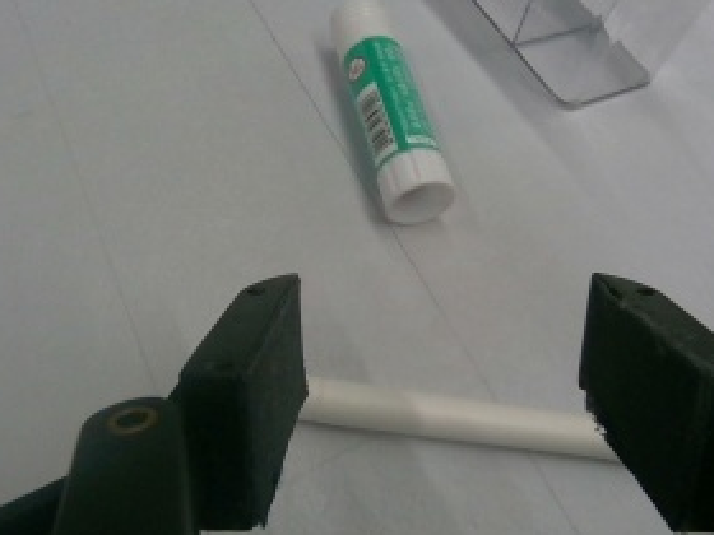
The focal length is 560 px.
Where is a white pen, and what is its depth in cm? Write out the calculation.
Location: (455, 421)
Edges: (458, 441), (464, 398)
Span in the image = √((464 − 458)² + (441 − 398)²) = 43 px
True span ≈ 1.3 cm
Depth = focal length × true span / span in the image = 560 × 1.3 / 43 = 16.9 cm
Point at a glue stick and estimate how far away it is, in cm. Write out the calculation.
Location: (393, 105)
Edges: (357, 119), (421, 100)
Span in the image = √((421 − 357)² + (119 − 100)²) = 67 px
True span ≈ 2.4 cm
Depth = focal length × true span / span in the image = 560 × 2.4 / 67 = 20.1 cm
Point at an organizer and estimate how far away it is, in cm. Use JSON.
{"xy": [549, 39], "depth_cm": 25.0}
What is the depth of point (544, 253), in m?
0.209
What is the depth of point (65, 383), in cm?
16.0
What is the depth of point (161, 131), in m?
0.208
